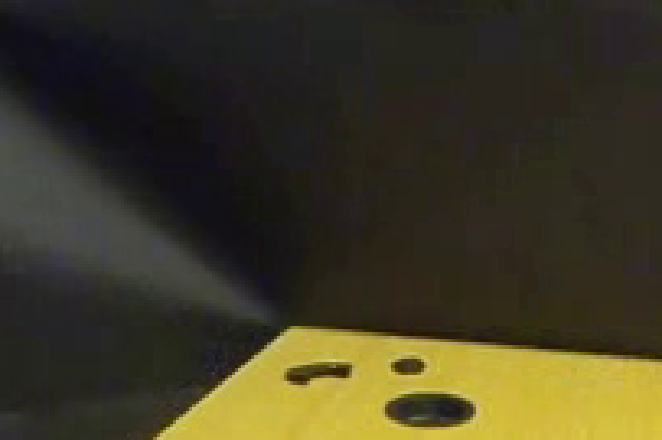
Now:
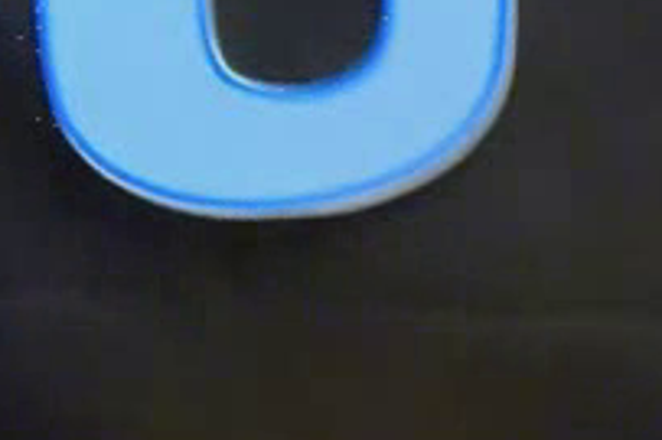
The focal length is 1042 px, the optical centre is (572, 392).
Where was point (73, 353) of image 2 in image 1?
[292, 39]
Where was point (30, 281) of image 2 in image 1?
out of view
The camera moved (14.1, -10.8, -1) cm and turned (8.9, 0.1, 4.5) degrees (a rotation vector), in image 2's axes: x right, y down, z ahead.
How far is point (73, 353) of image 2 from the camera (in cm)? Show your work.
Match in image 1: (292, 39)
Lens distortion: too large to triangulate
Depth ≈ 63.1 cm
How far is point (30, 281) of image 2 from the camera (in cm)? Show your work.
Match in image 1: out of view, so can't triangulate
Depth ≈ 60.6 cm
